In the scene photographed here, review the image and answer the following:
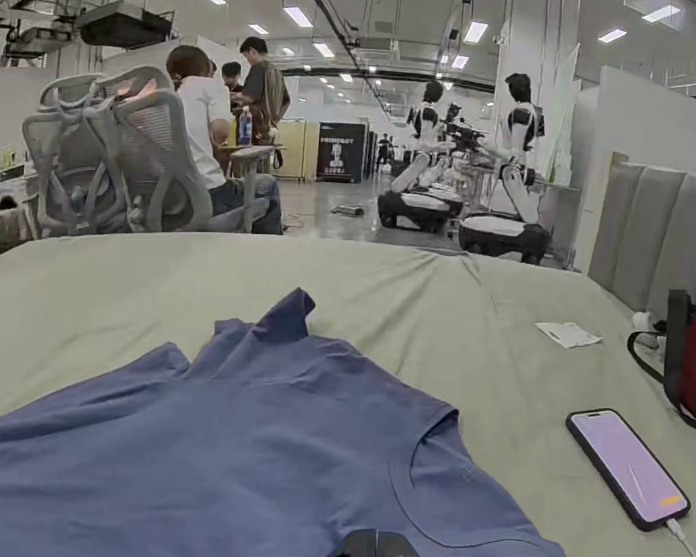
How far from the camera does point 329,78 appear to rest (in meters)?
7.10

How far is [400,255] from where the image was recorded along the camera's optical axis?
0.95m

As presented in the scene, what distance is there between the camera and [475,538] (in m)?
0.21

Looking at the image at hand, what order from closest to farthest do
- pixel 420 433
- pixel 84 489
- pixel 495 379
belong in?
pixel 84 489, pixel 420 433, pixel 495 379

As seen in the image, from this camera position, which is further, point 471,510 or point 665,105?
point 665,105

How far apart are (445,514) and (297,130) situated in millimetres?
7314

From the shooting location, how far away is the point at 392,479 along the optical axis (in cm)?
26.9

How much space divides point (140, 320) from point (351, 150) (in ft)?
22.48

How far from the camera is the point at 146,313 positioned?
559 millimetres

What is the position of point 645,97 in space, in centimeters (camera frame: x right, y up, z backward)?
(217.8, 156.5, -219.2)

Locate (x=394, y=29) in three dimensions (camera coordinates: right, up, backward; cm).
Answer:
(75.9, 490.3, -656.8)

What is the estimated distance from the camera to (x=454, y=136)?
309.0 cm

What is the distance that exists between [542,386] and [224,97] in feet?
5.33

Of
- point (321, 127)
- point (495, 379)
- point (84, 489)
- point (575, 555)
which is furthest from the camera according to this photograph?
point (321, 127)

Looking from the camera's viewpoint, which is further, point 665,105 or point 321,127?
point 321,127

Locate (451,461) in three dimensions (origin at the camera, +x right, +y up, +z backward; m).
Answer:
(0.087, -0.152, -0.288)

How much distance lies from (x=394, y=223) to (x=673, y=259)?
10.581ft

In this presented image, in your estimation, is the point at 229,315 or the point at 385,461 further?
the point at 229,315

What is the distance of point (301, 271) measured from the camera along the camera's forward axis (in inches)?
30.56

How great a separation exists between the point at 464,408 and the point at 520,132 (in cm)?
272.4

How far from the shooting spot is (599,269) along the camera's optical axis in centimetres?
89.4

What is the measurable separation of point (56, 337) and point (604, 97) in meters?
3.35

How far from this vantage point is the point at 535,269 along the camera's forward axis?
95.5cm
